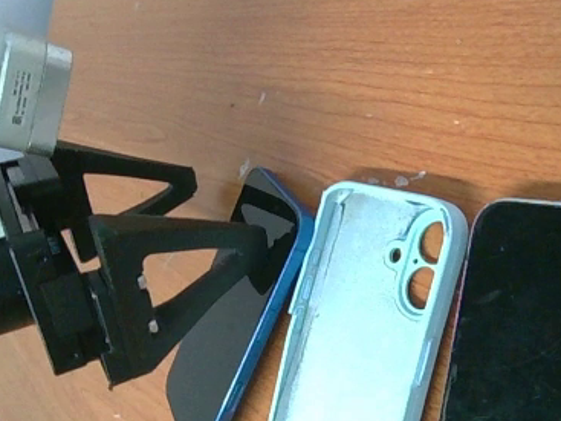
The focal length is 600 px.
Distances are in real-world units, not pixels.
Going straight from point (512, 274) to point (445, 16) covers 111 mm.
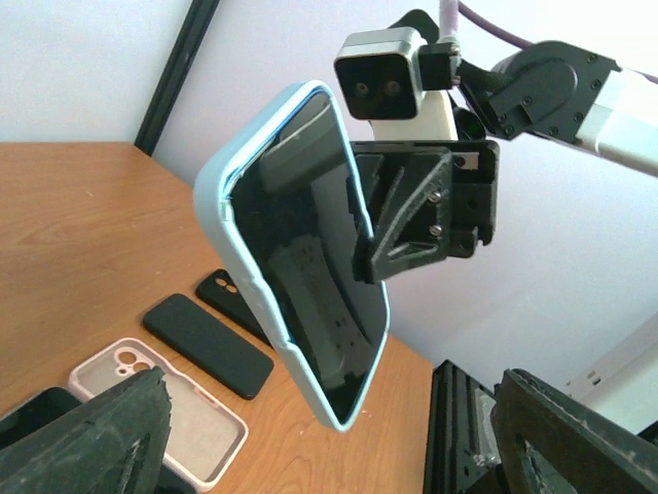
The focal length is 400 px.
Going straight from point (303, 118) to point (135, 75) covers 688 mm.
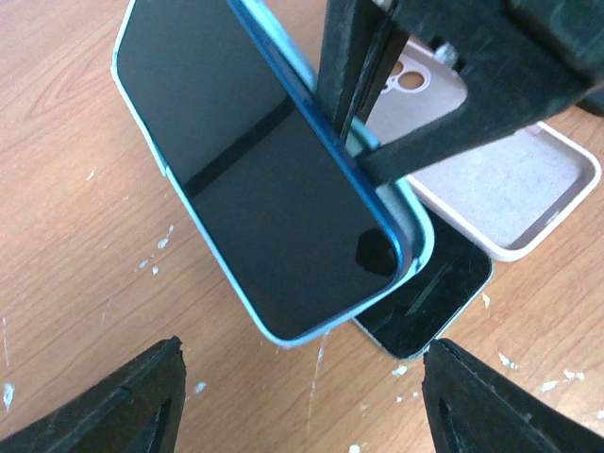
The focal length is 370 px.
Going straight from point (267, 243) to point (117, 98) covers 213 mm.
